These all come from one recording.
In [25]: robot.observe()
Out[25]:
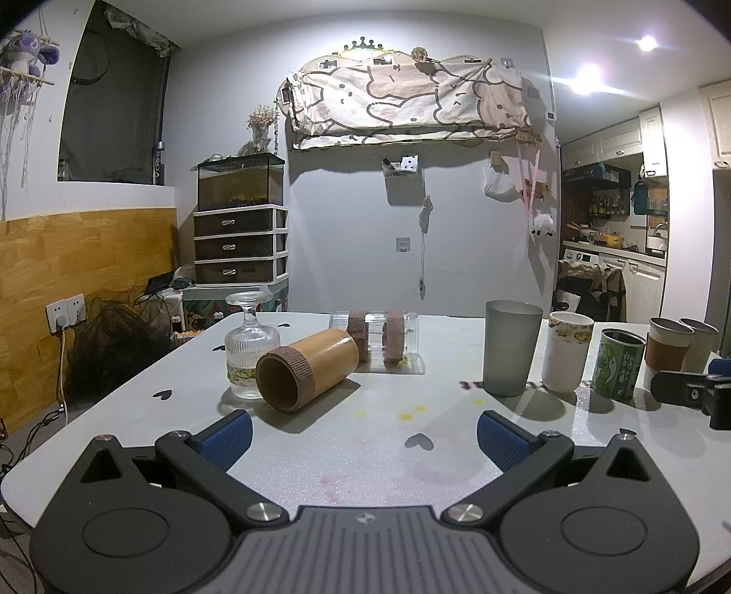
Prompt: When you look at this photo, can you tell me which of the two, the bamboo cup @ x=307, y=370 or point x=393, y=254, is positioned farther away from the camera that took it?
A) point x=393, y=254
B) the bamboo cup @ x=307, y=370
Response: A)

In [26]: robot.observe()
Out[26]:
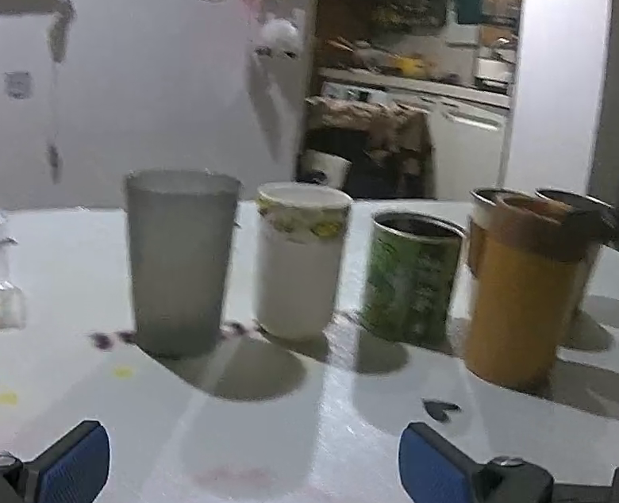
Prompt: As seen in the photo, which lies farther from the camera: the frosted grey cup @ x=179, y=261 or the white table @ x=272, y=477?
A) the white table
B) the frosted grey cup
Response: B)

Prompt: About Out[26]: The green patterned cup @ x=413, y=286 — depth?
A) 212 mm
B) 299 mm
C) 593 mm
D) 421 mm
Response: D)

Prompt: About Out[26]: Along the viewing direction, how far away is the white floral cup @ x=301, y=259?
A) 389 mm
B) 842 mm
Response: A)

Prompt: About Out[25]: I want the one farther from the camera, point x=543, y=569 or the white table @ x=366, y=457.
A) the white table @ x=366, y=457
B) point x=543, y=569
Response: A)

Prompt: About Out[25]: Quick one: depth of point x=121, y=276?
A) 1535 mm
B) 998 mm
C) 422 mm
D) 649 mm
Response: B)

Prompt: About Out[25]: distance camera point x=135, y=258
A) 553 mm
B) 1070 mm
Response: B)

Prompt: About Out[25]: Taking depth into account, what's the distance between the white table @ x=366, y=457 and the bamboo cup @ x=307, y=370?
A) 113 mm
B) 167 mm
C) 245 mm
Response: A)

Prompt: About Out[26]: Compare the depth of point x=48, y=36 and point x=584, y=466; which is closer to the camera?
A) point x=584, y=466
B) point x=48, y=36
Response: A)

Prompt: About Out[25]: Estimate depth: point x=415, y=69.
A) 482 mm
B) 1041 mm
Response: B)

